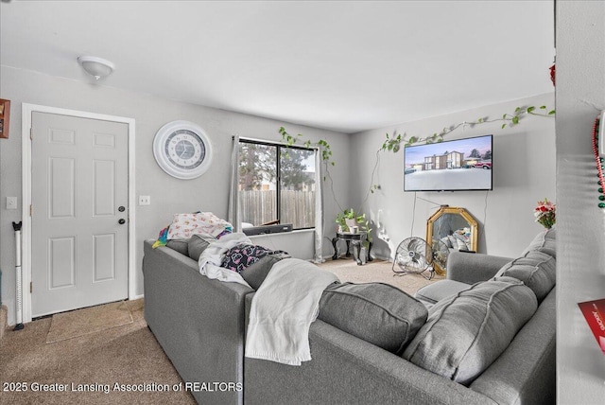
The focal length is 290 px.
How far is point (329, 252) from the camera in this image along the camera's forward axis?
5234 mm

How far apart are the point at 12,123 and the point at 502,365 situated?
12.4ft

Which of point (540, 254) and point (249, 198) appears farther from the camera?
point (249, 198)

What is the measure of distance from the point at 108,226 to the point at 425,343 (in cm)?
334

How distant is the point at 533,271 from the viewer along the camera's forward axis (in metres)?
1.25

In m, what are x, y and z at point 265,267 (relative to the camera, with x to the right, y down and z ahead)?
(-0.17, 0.30, 1.32)

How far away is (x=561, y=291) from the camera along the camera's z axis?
21.0 inches

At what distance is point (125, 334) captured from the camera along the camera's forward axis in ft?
7.76

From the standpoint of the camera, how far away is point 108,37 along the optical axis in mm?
2115

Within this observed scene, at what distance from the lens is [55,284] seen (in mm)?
2809

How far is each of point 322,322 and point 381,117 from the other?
3925mm

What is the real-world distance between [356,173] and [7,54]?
461cm

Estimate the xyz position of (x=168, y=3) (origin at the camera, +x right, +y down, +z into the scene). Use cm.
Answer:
(-82, -121, 177)

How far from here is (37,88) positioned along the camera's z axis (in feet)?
8.85

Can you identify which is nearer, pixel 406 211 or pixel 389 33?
pixel 389 33

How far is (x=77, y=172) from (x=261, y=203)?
2.22 metres

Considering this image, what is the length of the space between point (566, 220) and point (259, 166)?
403cm

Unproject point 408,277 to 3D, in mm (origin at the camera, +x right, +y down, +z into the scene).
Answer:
(1467, 1036, 3996)

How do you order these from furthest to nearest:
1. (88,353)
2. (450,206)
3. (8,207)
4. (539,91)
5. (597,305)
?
(450,206), (539,91), (8,207), (88,353), (597,305)

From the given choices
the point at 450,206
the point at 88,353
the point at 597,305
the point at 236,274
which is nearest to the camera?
the point at 597,305

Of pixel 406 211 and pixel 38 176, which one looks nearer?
pixel 38 176

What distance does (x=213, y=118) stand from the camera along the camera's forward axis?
3.78 m

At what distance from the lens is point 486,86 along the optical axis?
3.10 metres
